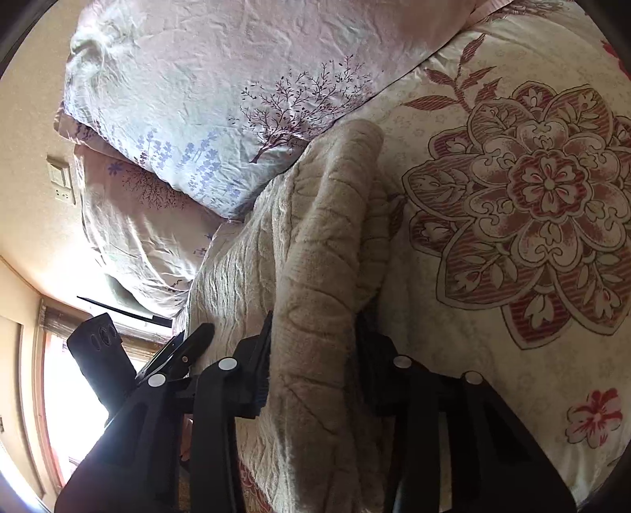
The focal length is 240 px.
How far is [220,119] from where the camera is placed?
16.6cm

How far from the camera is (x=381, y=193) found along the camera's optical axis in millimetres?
134

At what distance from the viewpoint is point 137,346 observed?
7.928ft

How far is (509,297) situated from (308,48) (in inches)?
6.98

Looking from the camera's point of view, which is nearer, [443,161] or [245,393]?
[245,393]

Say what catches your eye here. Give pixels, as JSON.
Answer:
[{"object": "wall switch", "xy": [61, 190]}, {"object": "floral bedspread", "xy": [532, 190]}, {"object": "bright window", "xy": [71, 395]}]

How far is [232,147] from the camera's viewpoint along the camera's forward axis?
19.9cm

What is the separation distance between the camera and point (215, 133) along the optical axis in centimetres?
18.0

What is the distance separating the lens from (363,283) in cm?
11.7

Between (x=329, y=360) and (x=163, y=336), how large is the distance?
2914mm

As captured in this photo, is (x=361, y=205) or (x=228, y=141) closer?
(x=361, y=205)

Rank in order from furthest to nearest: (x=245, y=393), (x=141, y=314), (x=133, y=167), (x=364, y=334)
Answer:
(x=141, y=314), (x=133, y=167), (x=364, y=334), (x=245, y=393)

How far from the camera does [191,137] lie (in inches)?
7.17

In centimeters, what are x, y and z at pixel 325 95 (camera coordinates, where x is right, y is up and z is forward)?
(0.8, 12.6, 16.0)

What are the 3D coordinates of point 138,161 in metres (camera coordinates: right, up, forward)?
(-0.224, 0.120, 0.230)

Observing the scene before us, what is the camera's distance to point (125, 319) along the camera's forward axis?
2099mm

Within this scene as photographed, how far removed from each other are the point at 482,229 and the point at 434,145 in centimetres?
5.9

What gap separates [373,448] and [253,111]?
22.6 centimetres
